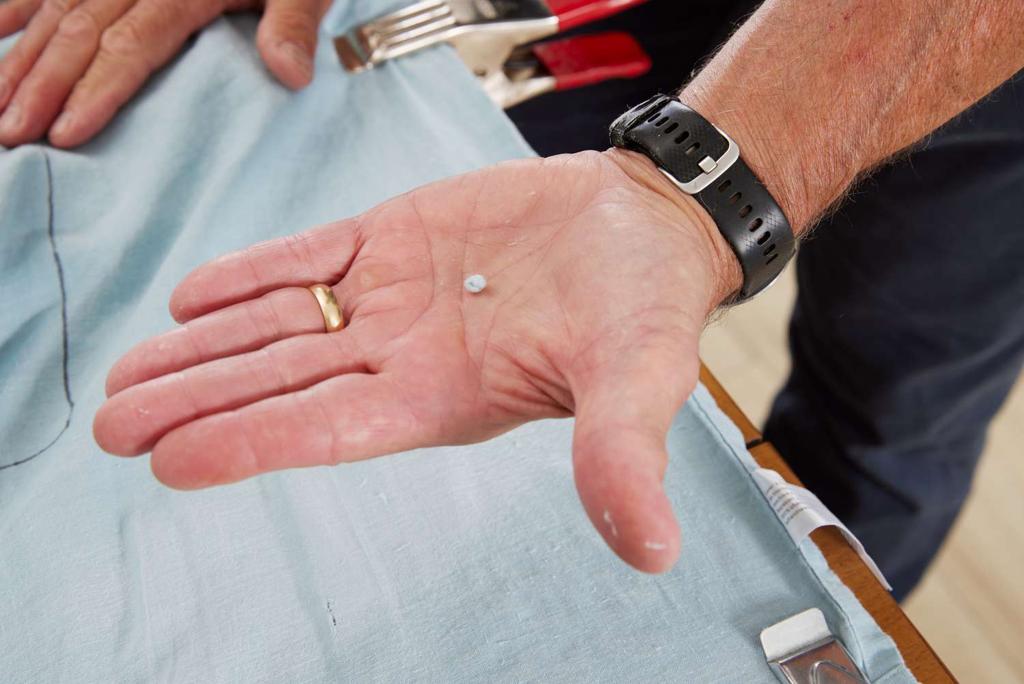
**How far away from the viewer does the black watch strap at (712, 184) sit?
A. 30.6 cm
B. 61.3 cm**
A

